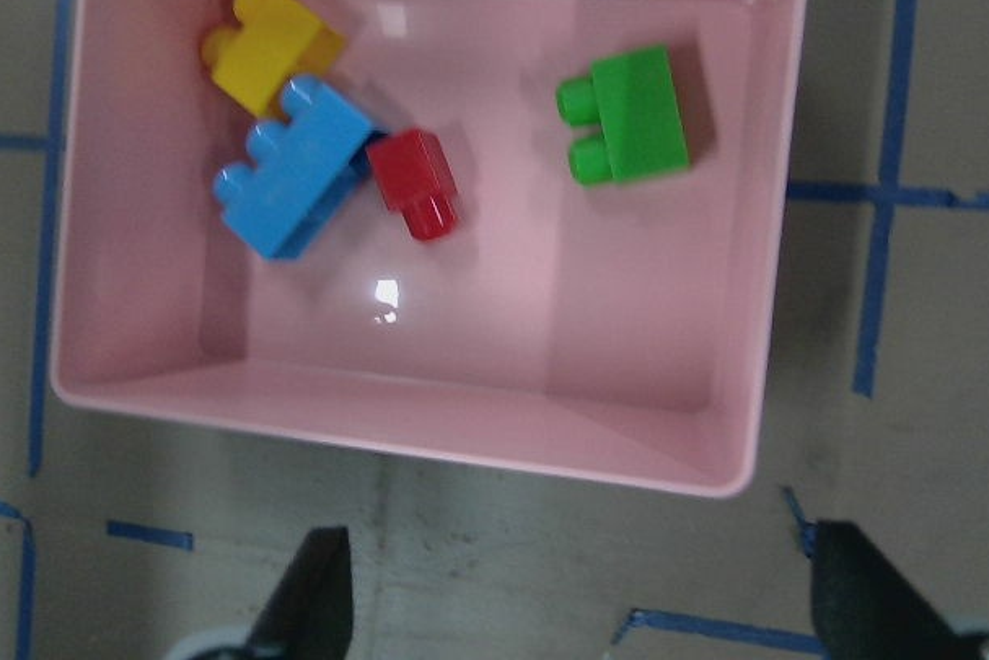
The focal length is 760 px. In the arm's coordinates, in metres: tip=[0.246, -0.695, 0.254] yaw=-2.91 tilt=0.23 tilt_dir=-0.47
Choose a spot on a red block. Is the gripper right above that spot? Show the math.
Red block: pixel (408, 162)
Where the gripper would land: (629, 392)
Gap right in the picture ≈ -0.109 m
Gap up in the picture ≈ 0.123 m
Picture right, in the arm's axes = (cos(yaw), sin(yaw)) = (cos(-2.91), sin(-2.91)) = (-0.973, -0.230)
Picture up, in the arm's axes = (-sin(yaw), cos(yaw)) = (0.230, -0.973)
Move = gap right * picture right + gap up * picture up = -0.109 * (-0.973, -0.230) + 0.123 * (0.230, -0.973) = (0.134, -0.095) m
Target = tip + move = (0.246, -0.695) + (0.134, -0.095) = (0.380, -0.790) m
Distance to move = sqrt(0.134^2 + (-0.095)^2) = 0.164 m
Lined up (within 0.02 m)? 0.164 >= 0.02, so no
